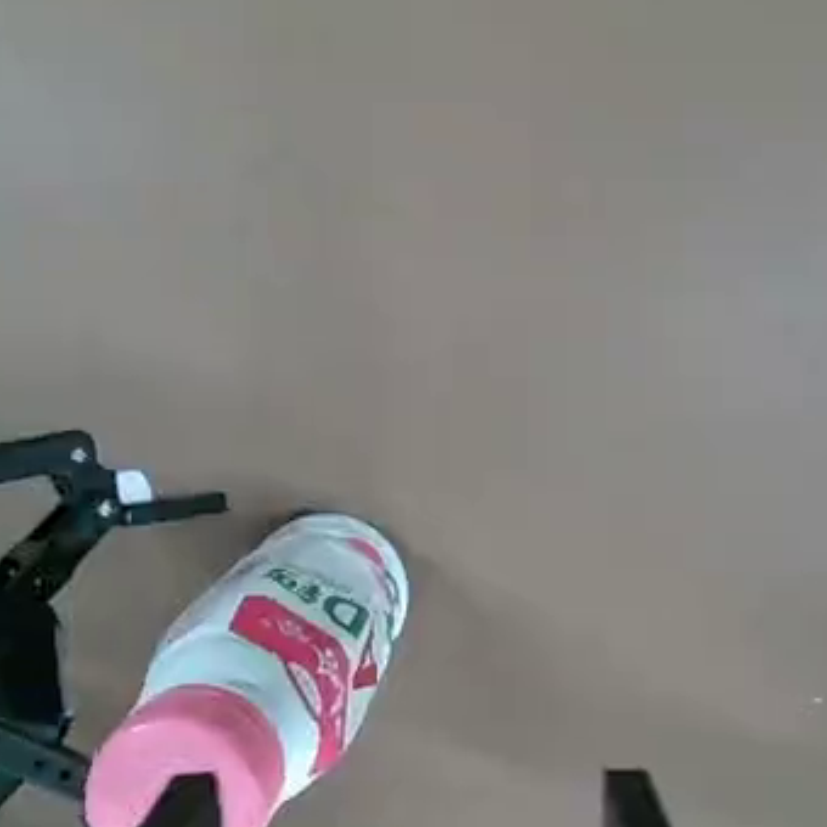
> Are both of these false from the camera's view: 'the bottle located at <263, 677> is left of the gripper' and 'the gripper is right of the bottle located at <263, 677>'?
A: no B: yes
A
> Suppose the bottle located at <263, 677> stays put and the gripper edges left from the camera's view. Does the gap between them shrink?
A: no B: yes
B
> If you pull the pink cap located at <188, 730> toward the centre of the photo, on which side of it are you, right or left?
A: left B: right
B
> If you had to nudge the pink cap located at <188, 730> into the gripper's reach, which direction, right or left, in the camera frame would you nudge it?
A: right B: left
A
